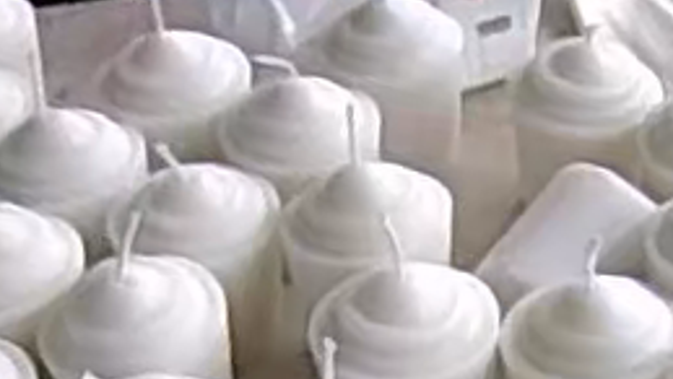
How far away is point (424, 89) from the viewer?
2.058 ft

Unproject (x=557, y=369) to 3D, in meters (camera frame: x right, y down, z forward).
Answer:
(0.066, 0.054, 0.487)

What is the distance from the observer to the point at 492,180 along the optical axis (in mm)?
653

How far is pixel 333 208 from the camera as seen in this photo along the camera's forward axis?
54.2 cm

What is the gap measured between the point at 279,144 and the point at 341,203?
0.055 meters

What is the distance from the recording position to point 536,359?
490mm

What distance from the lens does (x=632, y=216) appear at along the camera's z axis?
53.4 centimetres

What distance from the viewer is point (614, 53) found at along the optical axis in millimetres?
598

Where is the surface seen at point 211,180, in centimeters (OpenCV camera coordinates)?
(-4.2, -0.3, 56.7)

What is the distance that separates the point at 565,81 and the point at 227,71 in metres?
0.127

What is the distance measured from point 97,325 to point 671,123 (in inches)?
8.14

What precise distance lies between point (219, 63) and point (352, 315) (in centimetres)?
15.9

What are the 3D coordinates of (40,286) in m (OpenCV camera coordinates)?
(-0.095, 0.031, 0.540)

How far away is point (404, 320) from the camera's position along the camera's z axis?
48.9cm

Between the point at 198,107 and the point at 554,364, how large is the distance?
0.602 ft

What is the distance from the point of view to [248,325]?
0.575 m

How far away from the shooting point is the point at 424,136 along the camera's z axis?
24.92 inches

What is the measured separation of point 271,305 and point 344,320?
85mm
